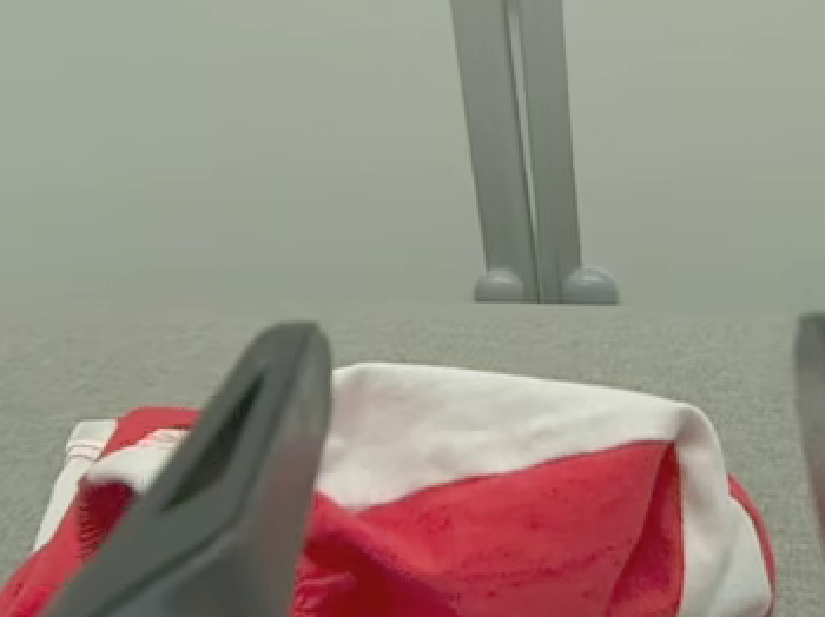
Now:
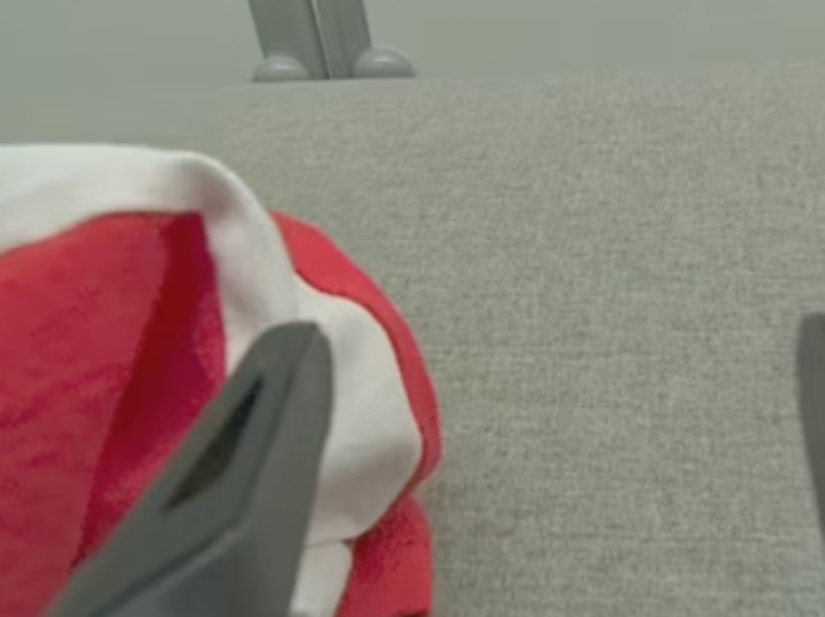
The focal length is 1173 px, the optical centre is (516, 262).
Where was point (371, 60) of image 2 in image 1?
[580, 278]
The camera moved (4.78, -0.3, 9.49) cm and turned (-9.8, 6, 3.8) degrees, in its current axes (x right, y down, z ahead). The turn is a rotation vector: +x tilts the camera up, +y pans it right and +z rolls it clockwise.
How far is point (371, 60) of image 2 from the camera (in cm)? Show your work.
Match in image 1: (580, 278)
Lens distortion: small
With the camera's turn undone = (580, 278) rotated by (9.8, -6, -3.8) degrees = (451, 76)
Disparity in x = 451 - 371 = 80 px
Pixels from centre = 451 - 516 = -65 px
Depth = (focal length * move right - pixels from centre * move ahead) / disparity = (1173 * 4.78 - (-65) * 9.49) / 80 = (5606.94 - (-616.85)) / 80 = 6223.79 / 80 = 77.8 cm
